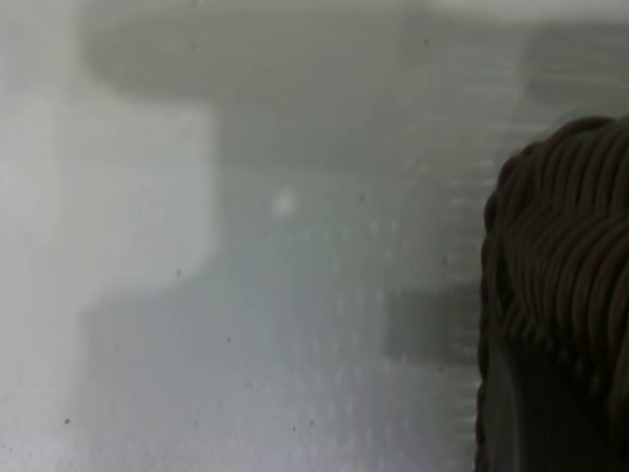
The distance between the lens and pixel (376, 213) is 17.9 cm.
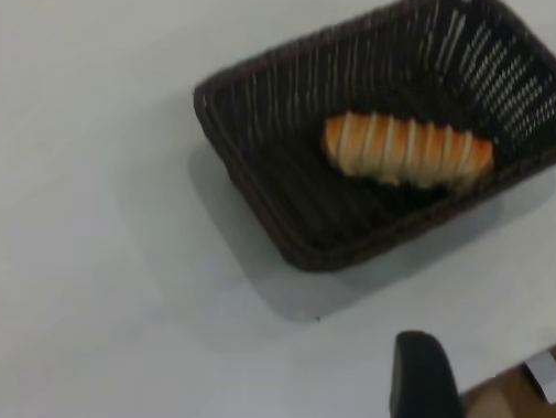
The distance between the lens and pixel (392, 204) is 58.3 cm.
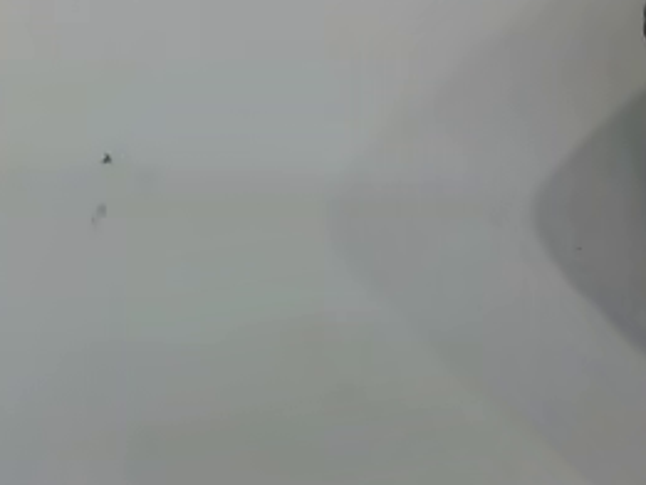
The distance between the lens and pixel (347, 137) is 51.7 cm.
